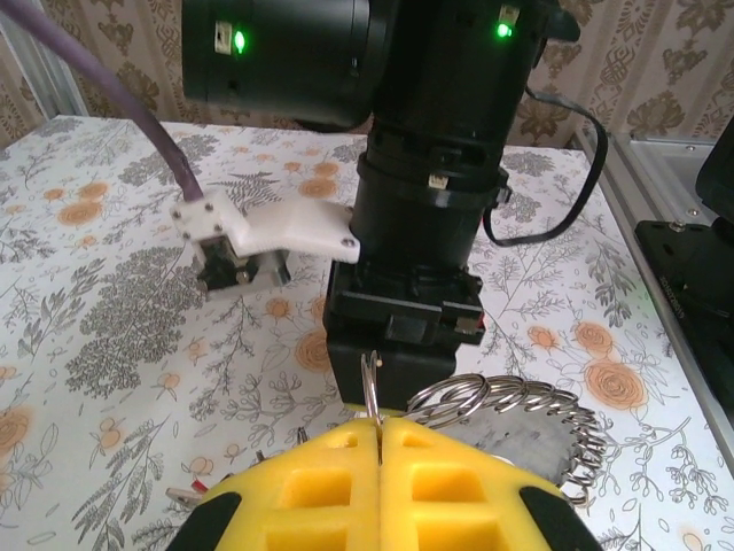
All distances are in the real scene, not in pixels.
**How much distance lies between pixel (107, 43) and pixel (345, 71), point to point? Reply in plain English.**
626 mm

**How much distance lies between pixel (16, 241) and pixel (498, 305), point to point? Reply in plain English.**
437 mm

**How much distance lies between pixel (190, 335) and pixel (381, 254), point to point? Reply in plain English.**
207 mm

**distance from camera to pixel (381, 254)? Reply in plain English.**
186 mm.

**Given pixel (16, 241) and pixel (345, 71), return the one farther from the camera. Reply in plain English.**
Pixel (16, 241) sits farther back.

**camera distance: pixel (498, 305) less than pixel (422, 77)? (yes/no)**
No.

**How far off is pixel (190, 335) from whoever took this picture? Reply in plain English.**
Pixel (190, 335) sits about 331 mm away.

